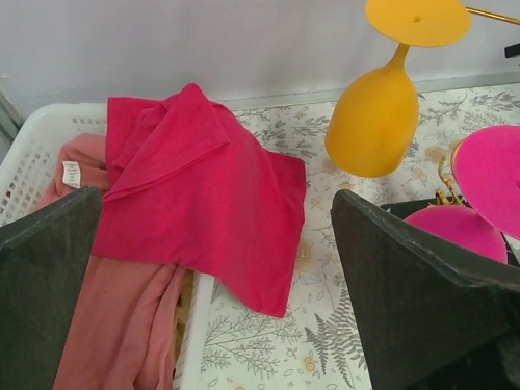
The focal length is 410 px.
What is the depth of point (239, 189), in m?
0.430
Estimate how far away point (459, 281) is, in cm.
7.0
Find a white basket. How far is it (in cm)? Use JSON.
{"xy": [23, 177], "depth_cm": 48.4}
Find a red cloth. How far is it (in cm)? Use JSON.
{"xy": [201, 200], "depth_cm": 41.6}
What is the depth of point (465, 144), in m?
0.227
